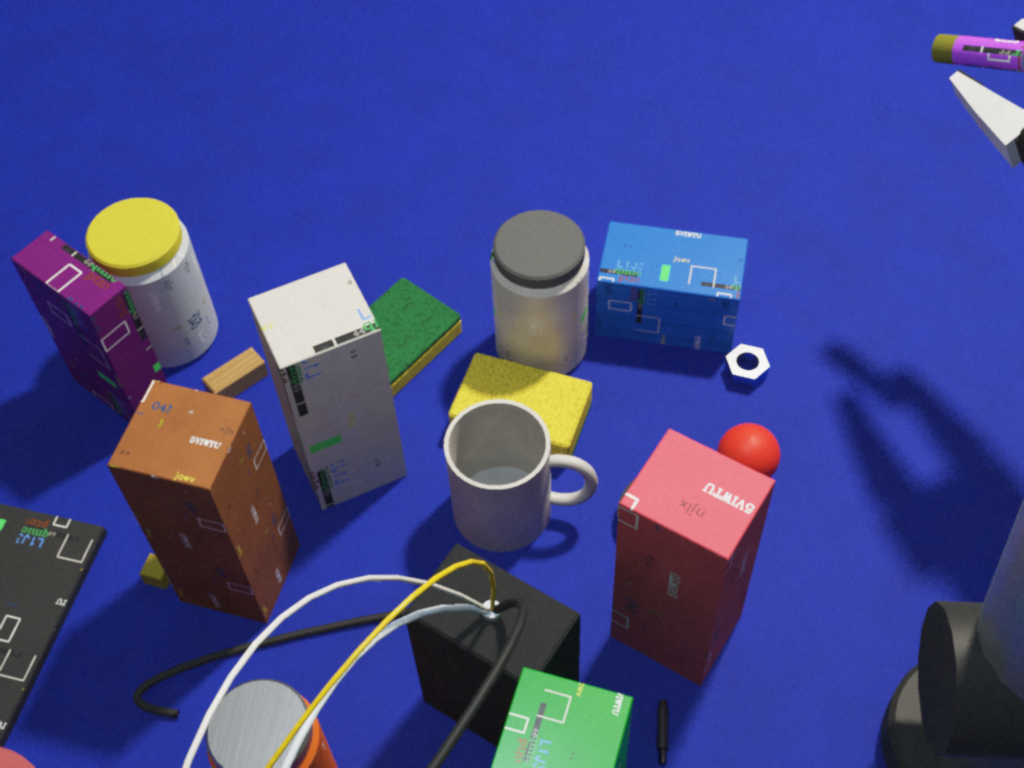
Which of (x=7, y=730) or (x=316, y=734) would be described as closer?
(x=316, y=734)

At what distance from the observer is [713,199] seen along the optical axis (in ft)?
4.14

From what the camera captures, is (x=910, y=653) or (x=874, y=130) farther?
(x=874, y=130)

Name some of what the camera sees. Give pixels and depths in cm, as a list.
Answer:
- box (686, 554): 84.3 cm

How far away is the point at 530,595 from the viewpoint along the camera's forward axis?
0.86m

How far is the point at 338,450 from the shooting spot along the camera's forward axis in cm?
102.4

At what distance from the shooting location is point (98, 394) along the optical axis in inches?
44.89

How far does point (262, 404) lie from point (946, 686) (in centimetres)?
60.3

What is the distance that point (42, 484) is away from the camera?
3.618ft

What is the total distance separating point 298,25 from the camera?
1.42 metres

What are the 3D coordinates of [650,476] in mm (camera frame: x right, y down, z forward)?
(89, 59, 853)

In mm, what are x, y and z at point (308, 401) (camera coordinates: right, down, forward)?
(-147, 13, 960)

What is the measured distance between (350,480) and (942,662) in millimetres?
471

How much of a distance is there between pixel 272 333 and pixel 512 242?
0.22 m

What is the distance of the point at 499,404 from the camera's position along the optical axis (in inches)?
40.11

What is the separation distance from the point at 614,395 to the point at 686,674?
259 millimetres

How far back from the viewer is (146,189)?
1292 mm

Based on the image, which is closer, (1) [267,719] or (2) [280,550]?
(1) [267,719]
